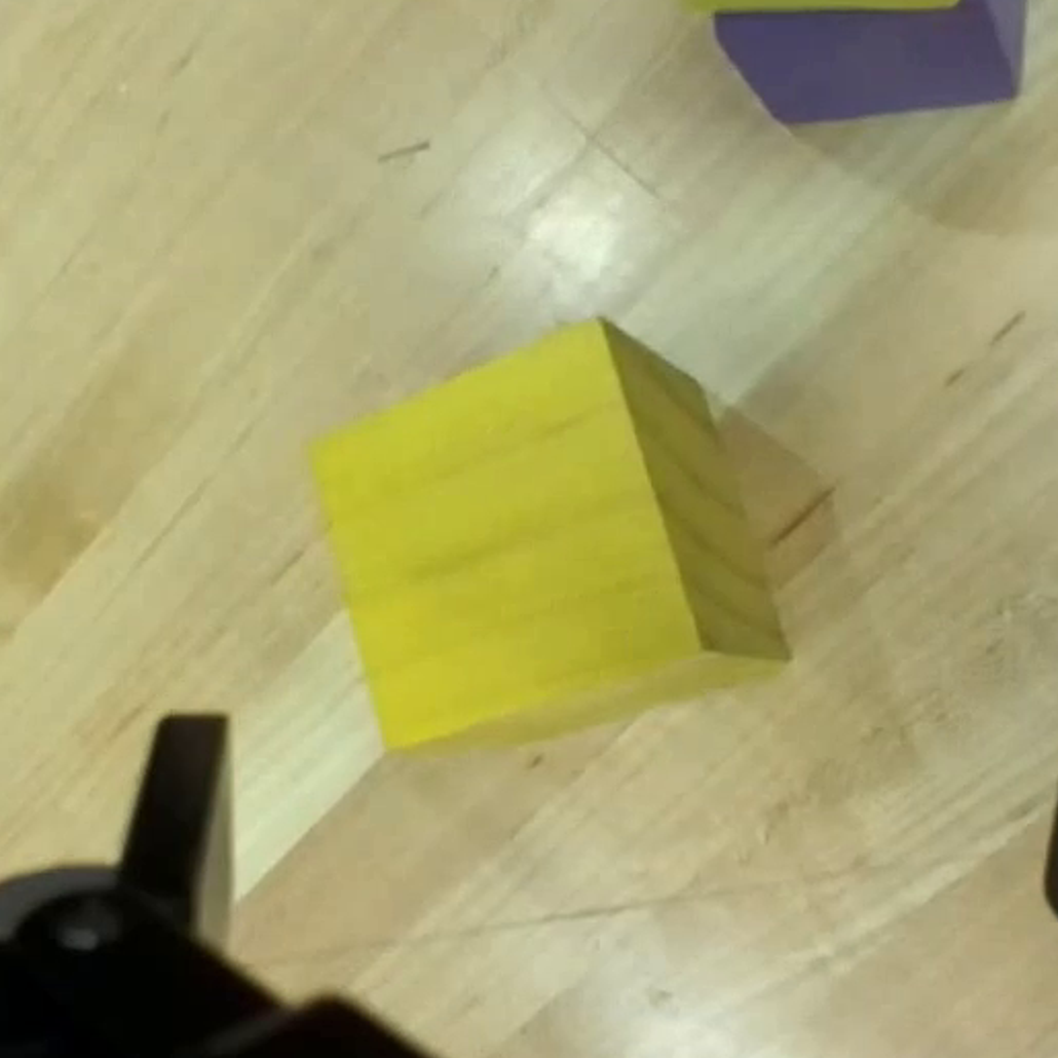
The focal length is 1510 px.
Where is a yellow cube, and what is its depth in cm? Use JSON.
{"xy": [547, 551], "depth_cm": 21.5}
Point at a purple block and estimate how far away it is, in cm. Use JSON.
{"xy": [839, 62], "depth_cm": 22.7}
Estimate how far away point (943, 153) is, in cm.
24.2
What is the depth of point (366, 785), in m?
0.286
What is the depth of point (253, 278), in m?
0.309
